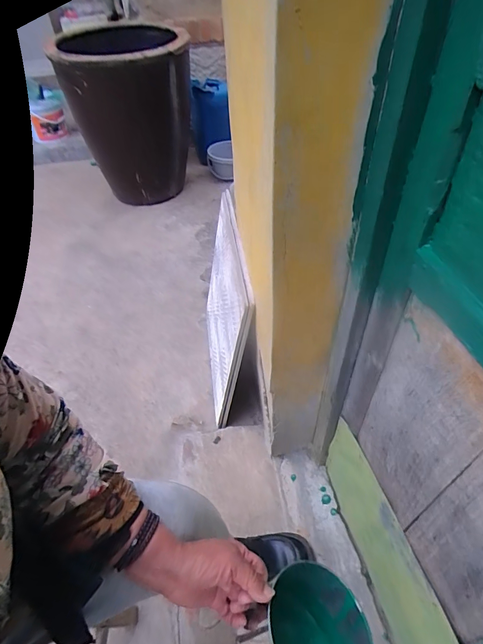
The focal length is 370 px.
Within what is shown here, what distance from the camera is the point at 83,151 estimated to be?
2025 millimetres

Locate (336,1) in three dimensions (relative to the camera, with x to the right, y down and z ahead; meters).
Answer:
(0.075, -0.251, 0.293)

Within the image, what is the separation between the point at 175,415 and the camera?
1.111 metres

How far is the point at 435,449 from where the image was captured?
448 mm

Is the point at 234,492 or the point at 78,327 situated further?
the point at 78,327

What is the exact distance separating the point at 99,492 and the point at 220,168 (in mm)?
1802

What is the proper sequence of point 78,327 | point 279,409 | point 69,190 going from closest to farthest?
point 279,409
point 78,327
point 69,190

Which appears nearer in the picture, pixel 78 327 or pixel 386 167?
pixel 386 167

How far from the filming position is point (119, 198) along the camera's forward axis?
1808mm

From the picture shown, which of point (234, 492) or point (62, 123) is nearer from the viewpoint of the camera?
point (234, 492)

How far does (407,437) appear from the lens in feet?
1.658

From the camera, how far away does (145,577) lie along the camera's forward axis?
1.318ft

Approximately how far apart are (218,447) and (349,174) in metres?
0.790

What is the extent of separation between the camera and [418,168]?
373mm

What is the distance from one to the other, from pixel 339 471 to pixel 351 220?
1.768 feet

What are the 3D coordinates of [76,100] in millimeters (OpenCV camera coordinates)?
(-636, -854, 1443)

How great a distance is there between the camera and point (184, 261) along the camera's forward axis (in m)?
1.580

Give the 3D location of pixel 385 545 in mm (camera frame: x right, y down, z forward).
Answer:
(250, 388, 648)

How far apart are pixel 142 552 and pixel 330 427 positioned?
1.466 feet

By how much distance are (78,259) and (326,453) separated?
1.294 m

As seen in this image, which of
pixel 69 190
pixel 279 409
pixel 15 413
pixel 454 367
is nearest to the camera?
pixel 15 413

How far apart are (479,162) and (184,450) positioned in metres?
0.913

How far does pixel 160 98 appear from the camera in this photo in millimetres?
1389
